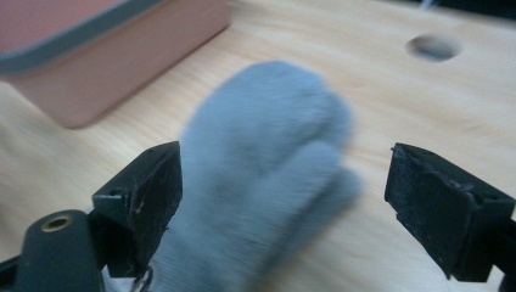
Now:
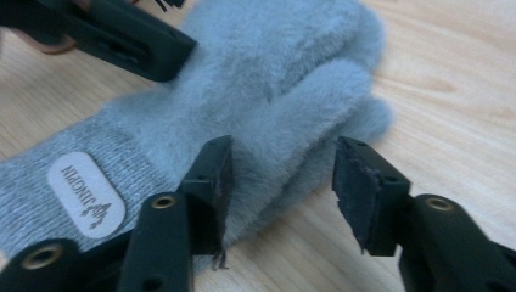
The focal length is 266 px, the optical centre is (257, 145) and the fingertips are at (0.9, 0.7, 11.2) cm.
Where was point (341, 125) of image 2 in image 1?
[320, 192]
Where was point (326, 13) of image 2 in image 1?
[304, 108]
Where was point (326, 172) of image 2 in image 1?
[314, 232]
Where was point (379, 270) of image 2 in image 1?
out of view
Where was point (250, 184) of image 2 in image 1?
[249, 245]
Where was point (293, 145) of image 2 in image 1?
[284, 209]
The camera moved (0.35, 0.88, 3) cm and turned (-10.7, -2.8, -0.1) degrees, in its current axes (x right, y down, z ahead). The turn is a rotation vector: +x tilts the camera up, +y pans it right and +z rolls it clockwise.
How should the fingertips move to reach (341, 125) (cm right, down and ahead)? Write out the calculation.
Same point in image 1: (320, 192)
Lens distortion: small
With the camera's turn undone = (320, 192) rotated by (10.7, 2.8, 0.1) degrees = (333, 142)
Shift in y = 142 - 125 = 17 px
Pixels from centre = 142 - 145 = -3 px
Depth = (focal length * move down - pixels from centre * move ahead) / shift = (266 * 0.88 - (-3) * 3) / 17 = (234.08 - (-9)) / 17 = 243.08 / 17 = 14.3 cm
Right of the camera = (x - centre x) * depth / focal length = (341 - 257) * 14.3 / 266 = 4.5 cm
Down from the camera = (y - centre y) * depth / focal length = (125 - 145) * 14.3 / 266 = -1.1 cm
Offset = (right, down, depth) - fingertips = (4.5, -1.1, 14.3) - (0.9, 0.7, 11.2) = (3.6, -1.8, 3.1) cm
Between the fingers? no
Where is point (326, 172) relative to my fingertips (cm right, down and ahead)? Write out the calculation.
Same point in image 1: (314, 232)
Lens distortion: small
With the camera's turn undone = (314, 232) rotated by (10.7, 2.8, 0.1) degrees = (325, 180)
Shift in y = 180 - 172 = 8 px, too small to triangulate
Estimated depth ~ 13.2 cm
Right of the camera = (x - centre x) * depth / focal length = (326 - 257) * 13.2 / 266 = 3.4 cm
Down from the camera = (y - centre y) * depth / focal length = (172 - 145) * 13.2 / 266 = 1.3 cm
Offset = (right, down, depth) - fingertips = (3.4, 1.3, 13.2) - (0.9, 0.7, 11.2) = (2.5, 0.6, 2.0) cm
Between the fingers? no
